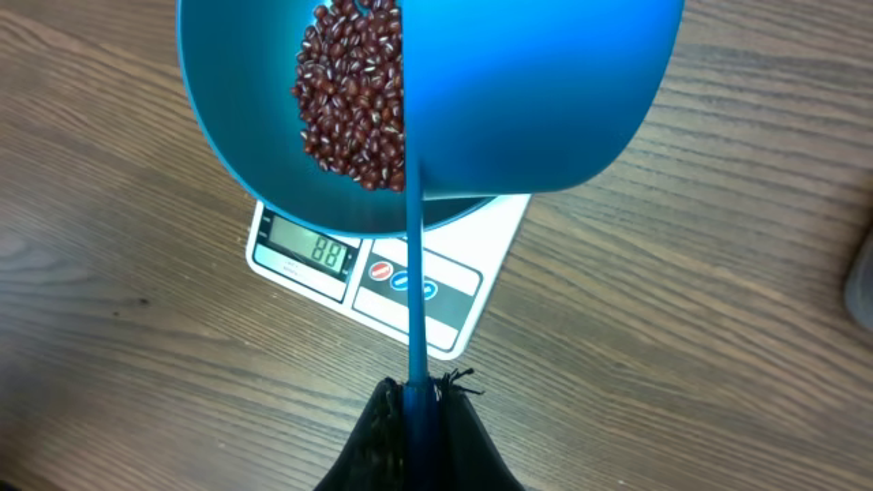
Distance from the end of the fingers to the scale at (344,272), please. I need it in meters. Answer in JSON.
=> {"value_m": 0.184}
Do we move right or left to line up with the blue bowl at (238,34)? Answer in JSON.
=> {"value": "left"}
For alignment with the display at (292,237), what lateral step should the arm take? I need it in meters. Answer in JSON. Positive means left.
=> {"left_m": 0.089}
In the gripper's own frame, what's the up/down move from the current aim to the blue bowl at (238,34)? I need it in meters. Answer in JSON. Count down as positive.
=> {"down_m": -0.075}
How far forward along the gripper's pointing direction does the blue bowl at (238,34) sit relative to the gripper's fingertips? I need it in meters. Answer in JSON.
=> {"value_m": 0.157}
